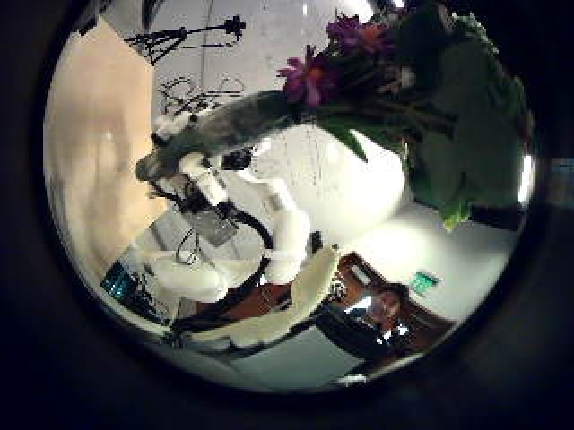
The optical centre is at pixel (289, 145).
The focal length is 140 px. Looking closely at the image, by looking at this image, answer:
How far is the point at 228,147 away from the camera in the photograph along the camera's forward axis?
0.102 metres

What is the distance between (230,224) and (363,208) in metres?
1.692

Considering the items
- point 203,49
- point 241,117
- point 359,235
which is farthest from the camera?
point 359,235

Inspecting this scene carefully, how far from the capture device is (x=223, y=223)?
13.8 centimetres

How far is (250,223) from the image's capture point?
29.8 centimetres

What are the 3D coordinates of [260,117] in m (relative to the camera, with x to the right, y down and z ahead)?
(-0.019, -0.019, 0.091)

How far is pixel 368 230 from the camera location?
142.8cm

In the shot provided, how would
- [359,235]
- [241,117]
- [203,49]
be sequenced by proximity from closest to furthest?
[241,117], [203,49], [359,235]

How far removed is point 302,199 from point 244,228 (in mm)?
584

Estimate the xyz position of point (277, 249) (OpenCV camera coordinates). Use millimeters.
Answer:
(-26, 232, 252)

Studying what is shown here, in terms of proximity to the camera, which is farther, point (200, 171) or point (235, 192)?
point (235, 192)

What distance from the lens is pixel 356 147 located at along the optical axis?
109 millimetres

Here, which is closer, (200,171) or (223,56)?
(200,171)

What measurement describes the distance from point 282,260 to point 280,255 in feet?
0.041

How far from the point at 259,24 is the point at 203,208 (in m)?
1.611

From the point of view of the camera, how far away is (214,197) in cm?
12.2

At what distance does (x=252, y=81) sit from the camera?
1065 millimetres

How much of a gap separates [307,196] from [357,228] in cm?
87.6

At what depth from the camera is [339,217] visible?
1.305 m

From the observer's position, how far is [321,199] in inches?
49.04

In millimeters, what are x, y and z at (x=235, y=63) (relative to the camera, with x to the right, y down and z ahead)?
(-465, -715, 1029)

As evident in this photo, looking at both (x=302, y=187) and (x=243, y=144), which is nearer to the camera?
(x=243, y=144)

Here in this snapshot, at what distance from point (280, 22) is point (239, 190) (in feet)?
5.581
